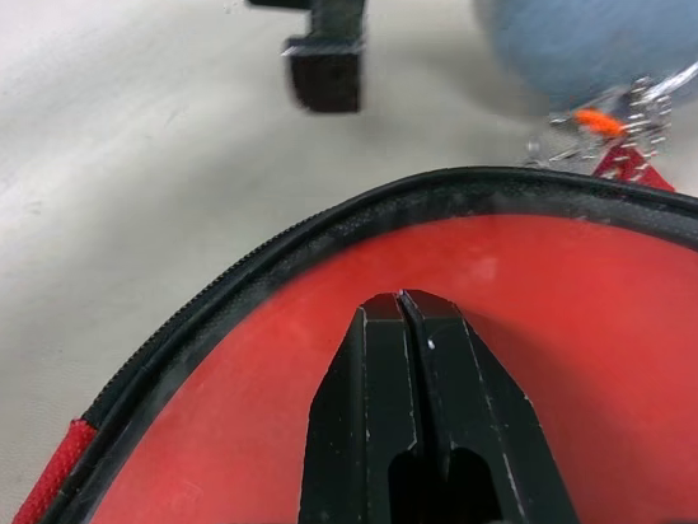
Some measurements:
Q: i need the depth for the spot at pixel x=610, y=433
[millimeters]
A: 90 millimetres
Q: Please verify whether the lens is less than 200 millimetres from the zip edging at x=246, y=260. True or false?
A: True
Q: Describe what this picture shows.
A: A black gripper is over a red, round-edged item with black zip-like edging on a pale surface, with a blurry blue object and a small orange piece among clear and silvery bits near the top right.
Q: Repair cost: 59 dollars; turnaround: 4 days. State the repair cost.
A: 59 dollars
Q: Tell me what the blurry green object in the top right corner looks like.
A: It's blue, not green, and looks rounded.
